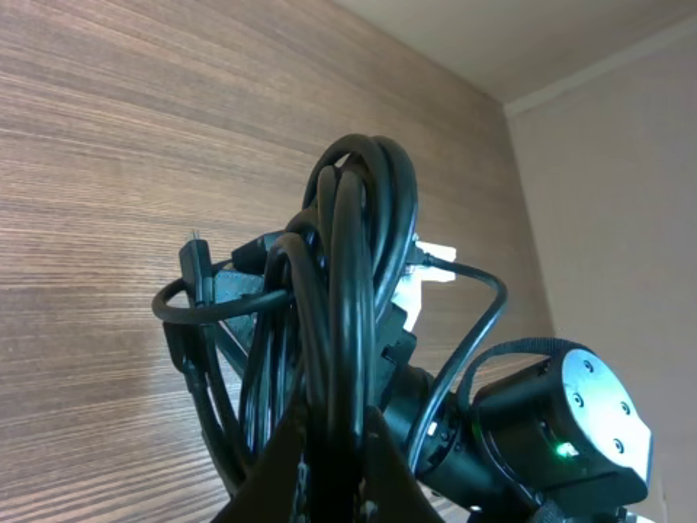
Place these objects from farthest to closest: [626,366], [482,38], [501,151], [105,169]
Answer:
1. [501,151]
2. [626,366]
3. [482,38]
4. [105,169]

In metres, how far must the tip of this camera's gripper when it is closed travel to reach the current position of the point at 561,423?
0.17

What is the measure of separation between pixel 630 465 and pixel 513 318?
1.900 feet

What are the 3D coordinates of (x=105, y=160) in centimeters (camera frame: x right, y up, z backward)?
(-18.6, 7.7, -35.2)

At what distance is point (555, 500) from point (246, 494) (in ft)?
0.78

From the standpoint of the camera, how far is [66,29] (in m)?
0.35

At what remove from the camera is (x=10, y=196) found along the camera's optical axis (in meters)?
0.30

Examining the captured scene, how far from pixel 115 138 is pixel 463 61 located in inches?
25.08

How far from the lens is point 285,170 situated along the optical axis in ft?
1.59

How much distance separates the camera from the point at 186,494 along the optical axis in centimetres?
33.8

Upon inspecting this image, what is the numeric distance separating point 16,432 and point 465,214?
63.1 cm

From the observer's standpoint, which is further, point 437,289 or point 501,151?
point 501,151

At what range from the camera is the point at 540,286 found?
0.89 meters

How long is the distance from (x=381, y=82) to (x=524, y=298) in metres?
0.44

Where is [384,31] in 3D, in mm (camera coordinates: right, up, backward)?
(53, 342, -699)

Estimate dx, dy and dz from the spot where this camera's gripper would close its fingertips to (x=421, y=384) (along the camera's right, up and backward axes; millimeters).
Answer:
(44, -34, -167)

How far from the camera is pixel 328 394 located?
0.09 meters

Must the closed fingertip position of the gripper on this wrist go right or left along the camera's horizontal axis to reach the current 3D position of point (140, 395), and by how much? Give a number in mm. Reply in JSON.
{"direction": "left", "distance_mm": 145}

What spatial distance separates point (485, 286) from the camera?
73.4 cm

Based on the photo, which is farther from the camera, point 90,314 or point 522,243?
point 522,243

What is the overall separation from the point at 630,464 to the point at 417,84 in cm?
63.3

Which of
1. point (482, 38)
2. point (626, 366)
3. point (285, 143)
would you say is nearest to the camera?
point (285, 143)

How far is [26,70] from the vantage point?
1.071ft

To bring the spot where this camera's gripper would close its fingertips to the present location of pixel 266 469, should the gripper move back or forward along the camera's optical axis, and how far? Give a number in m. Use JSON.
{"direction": "back", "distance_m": 0.030}

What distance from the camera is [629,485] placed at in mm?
220

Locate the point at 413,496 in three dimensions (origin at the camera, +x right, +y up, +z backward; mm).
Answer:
(8, -30, -60)

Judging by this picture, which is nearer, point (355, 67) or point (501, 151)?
point (355, 67)
